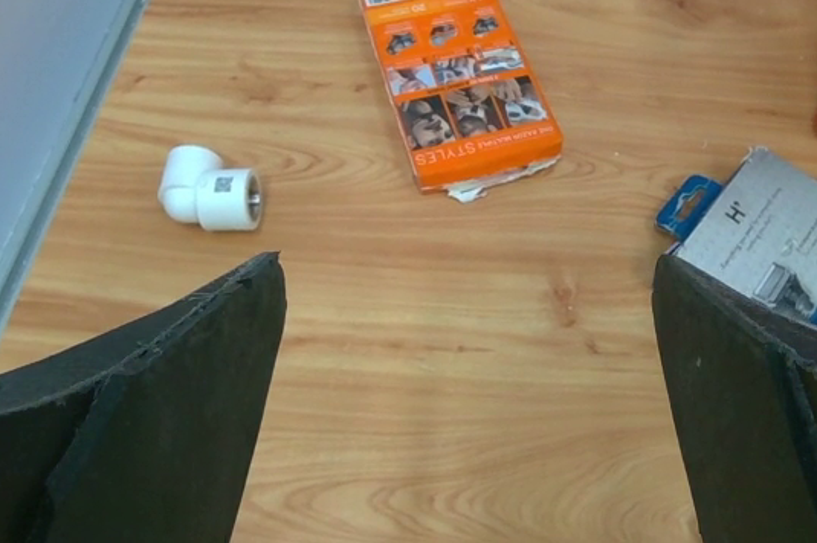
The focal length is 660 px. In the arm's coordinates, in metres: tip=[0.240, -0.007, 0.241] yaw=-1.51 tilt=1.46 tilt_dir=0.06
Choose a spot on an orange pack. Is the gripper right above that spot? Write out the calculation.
Orange pack: at (478, 125)
Going straight down, the gripper lands at: (459, 463)
Gap right in the picture ≈ 0.009 m
Gap up in the picture ≈ 0.203 m
Picture right, in the arm's axes = (cos(yaw), sin(yaw)) = (cos(-1.51), sin(-1.51)) = (0.061, -0.998)
Picture up, in the arm's axes = (-sin(yaw), cos(yaw)) = (0.998, 0.061)
Move = gap right × picture right + gap up × picture up = 0.009 × (0.061, -0.998) + 0.203 × (0.998, 0.061) = (0.203, 0.003) m
Goal = tip + move = (0.240, -0.007) + (0.203, 0.003) = (0.443, -0.004) m
Length of the move = √(0.203² + 0.003²) = 0.203 m
Lined up (within 0.02 m)? 0.203 ≥ 0.02, so no
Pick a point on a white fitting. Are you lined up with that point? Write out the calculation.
White fitting: at (208, 197)
Going straight down, the gripper lands at: (459, 463)
Gap right in the picture ≈ -0.149 m
Gap up in the picture ≈ 0.137 m
Picture right, in the arm's axes = (cos(yaw), sin(yaw)) = (cos(-1.51), sin(-1.51)) = (0.061, -0.998)
Picture up, in the arm's axes = (-sin(yaw), cos(yaw)) = (0.998, 0.061)
Move = gap right × picture right + gap up × picture up = -0.149 × (0.061, -0.998) + 0.137 × (0.998, 0.061) = (0.128, 0.157) m
Goal = tip + move = (0.240, -0.007) + (0.128, 0.157) = (0.368, 0.150) m
Length of the move = √(0.128² + 0.157²) = 0.203 m
Lined up (within 0.02 m)? 0.203 ≥ 0.02, so no
